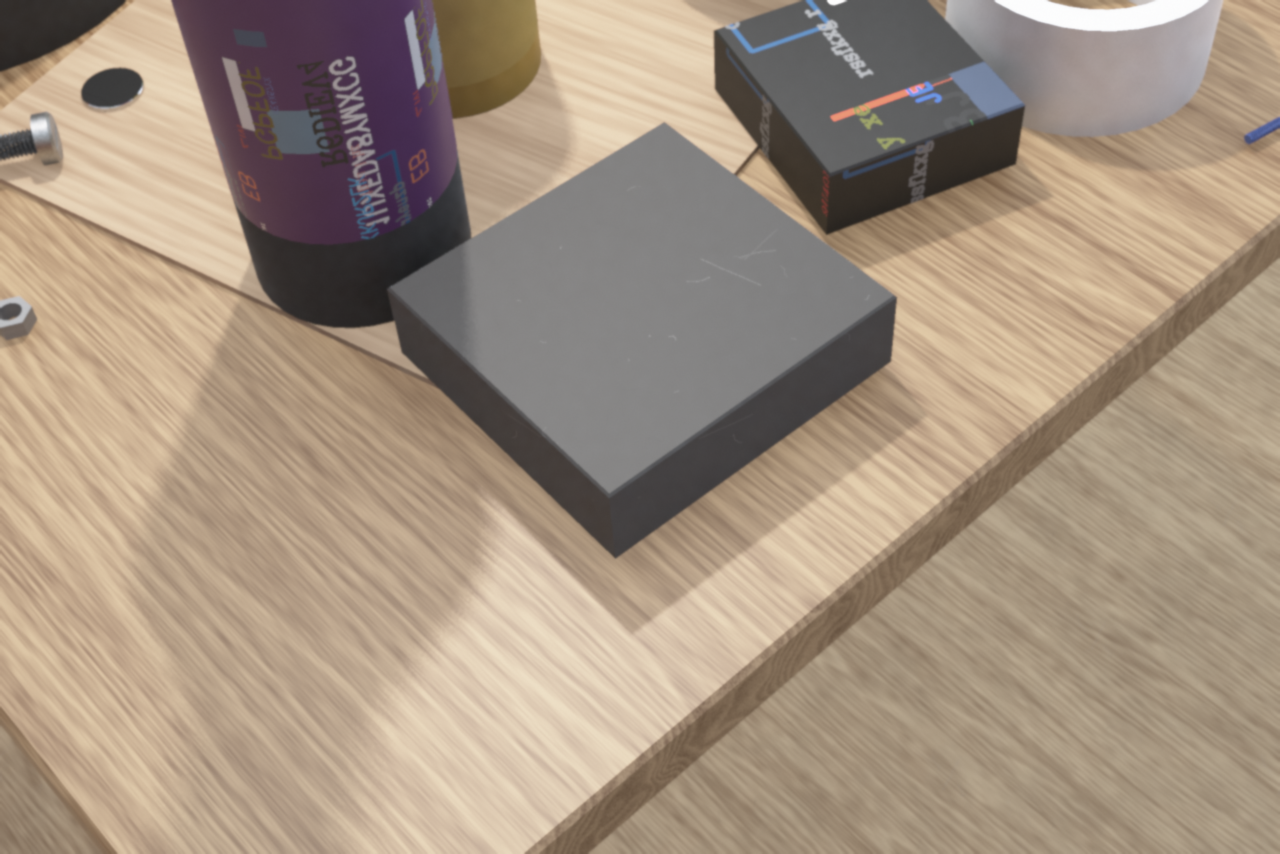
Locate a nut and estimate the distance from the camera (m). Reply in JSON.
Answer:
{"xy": [18, 323], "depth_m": 0.601}

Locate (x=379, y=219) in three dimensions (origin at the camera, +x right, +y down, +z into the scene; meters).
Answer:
(-0.083, -0.066, 0.563)

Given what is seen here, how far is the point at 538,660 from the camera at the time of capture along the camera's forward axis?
1.692ft

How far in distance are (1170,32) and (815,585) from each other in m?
0.241

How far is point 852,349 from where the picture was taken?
0.553 meters

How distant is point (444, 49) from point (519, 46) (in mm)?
31

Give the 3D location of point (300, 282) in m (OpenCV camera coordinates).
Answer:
(-0.112, -0.047, 0.584)

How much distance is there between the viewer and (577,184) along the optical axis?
59.0cm

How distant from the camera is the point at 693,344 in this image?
54.3cm

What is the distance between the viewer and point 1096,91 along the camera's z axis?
62.7cm

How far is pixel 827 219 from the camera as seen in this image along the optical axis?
607 millimetres

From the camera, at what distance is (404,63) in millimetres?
530

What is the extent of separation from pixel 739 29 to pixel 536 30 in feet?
0.259

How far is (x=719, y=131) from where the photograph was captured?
651 millimetres

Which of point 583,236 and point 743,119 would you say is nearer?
point 583,236

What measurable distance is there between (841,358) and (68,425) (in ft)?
0.826

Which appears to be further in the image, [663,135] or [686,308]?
[663,135]
